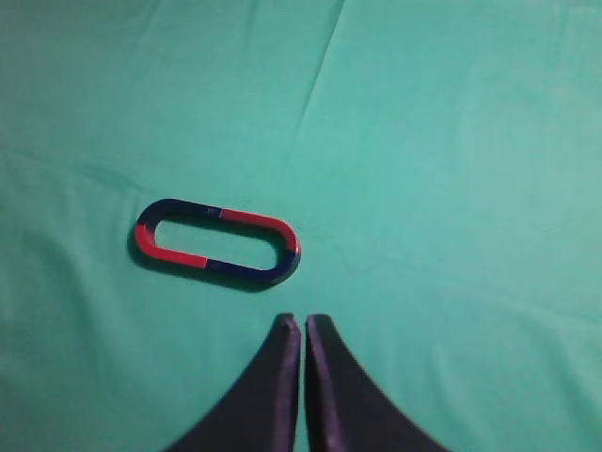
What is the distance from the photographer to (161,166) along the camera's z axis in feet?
1.677

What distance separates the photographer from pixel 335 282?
1.446ft

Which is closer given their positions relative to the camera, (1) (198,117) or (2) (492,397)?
(2) (492,397)

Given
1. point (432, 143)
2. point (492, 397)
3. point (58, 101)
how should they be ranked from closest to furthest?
point (492, 397) < point (432, 143) < point (58, 101)

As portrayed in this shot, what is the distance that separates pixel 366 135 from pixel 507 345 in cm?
23.8

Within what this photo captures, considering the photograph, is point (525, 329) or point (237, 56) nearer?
point (525, 329)

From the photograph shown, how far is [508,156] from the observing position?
45.3cm

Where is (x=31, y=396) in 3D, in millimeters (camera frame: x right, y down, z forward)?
(-263, 182, 451)

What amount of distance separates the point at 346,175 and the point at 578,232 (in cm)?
21.8

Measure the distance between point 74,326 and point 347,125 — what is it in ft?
1.133

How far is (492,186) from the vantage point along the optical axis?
44.6 centimetres

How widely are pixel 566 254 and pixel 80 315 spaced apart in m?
0.469

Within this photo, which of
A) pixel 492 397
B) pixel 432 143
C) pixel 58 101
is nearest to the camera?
pixel 492 397

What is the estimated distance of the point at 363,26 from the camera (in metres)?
0.522

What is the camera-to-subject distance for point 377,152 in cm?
47.5

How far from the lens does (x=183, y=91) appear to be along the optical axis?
53.7cm

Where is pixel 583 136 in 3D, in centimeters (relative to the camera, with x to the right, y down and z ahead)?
(26.9, -7.0, 44.7)

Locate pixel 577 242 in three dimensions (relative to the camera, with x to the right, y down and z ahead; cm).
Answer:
(24.7, 3.0, 42.0)

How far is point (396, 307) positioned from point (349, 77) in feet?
0.821

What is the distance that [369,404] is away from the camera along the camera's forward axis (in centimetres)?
7.6

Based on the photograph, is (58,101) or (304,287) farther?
(58,101)

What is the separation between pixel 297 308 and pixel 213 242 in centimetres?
11.2

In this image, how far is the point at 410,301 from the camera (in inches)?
16.74
